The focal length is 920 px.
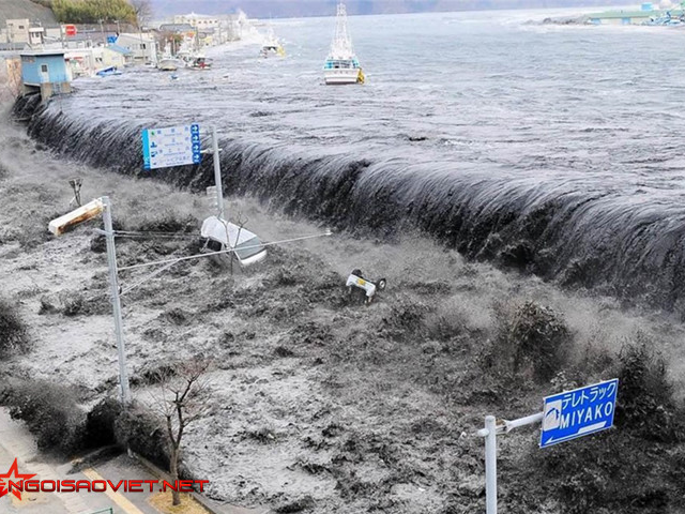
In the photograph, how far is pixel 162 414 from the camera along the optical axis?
21259 millimetres

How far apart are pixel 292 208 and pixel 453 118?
58.8 ft

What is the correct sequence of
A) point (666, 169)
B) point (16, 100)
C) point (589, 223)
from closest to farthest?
point (589, 223), point (666, 169), point (16, 100)

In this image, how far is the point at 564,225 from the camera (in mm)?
29021

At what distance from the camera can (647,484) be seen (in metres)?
17.4

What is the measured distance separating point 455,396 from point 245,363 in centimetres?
626

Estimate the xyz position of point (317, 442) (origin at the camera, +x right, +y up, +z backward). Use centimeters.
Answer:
(-56, -414, -2045)

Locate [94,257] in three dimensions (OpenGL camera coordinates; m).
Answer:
(-9.66, -0.02, -35.85)

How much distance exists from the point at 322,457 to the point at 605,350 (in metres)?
7.40

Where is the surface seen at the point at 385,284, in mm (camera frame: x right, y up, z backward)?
(1386, -872, -29266)

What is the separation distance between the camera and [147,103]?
225 ft

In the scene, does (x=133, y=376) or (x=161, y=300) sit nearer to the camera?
(x=133, y=376)

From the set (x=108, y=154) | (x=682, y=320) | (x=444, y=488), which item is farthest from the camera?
(x=108, y=154)

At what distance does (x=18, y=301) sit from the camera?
31112 millimetres

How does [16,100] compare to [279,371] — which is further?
[16,100]

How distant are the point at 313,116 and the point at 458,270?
1165 inches

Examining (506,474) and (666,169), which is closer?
(506,474)

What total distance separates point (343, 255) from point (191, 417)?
14.3 meters

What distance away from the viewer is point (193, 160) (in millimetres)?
29470

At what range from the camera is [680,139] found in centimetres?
4193

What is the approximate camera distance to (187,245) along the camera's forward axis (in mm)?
36050

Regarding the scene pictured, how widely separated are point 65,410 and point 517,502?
410 inches

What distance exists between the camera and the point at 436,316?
26186mm
